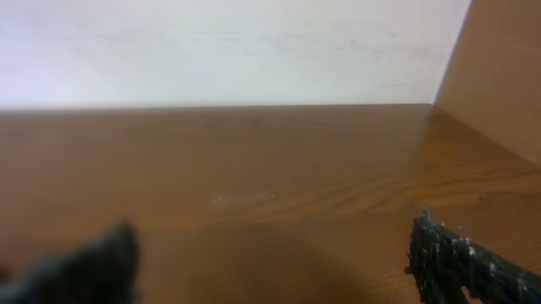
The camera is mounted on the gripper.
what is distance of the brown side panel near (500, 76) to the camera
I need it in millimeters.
About 536 millimeters.
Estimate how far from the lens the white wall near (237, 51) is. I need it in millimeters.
About 553 millimeters.
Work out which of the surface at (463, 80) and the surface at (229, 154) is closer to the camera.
The surface at (229, 154).
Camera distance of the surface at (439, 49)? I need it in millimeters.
About 630 millimeters.
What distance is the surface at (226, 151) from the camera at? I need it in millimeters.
About 453 millimeters.
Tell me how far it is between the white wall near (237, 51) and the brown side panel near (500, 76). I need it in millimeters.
About 524 millimeters.
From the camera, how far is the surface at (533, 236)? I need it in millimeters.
About 328 millimeters.
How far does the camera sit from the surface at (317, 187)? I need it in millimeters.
About 385 millimeters.
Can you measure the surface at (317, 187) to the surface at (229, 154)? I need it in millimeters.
About 151 millimeters.
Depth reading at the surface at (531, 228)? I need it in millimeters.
About 341 millimeters.
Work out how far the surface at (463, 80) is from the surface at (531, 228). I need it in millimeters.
About 392 millimeters.
